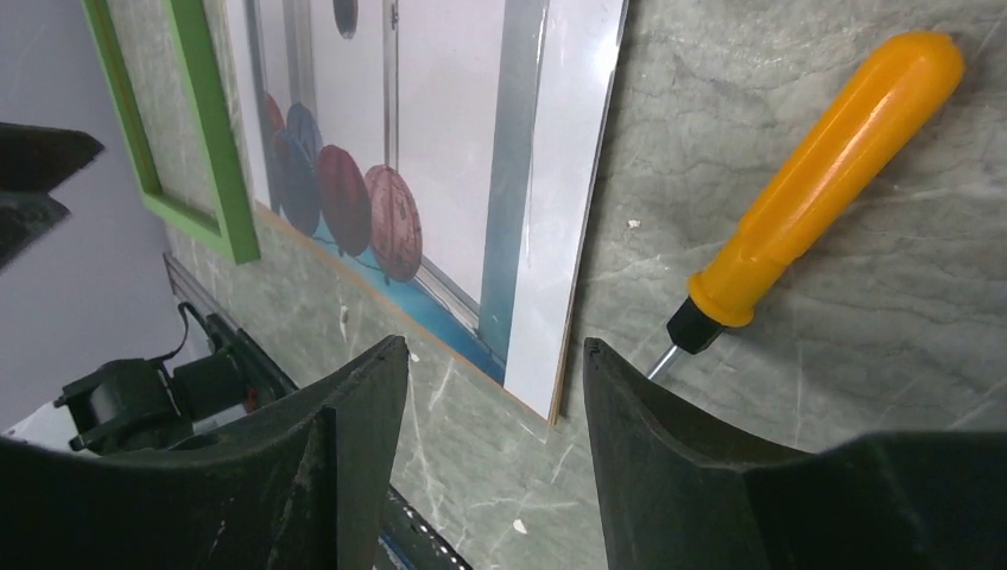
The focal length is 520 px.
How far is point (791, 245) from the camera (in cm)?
11.8
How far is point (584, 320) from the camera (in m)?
0.192
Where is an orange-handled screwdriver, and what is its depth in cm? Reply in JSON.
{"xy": [907, 77], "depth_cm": 9.5}
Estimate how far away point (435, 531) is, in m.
0.348
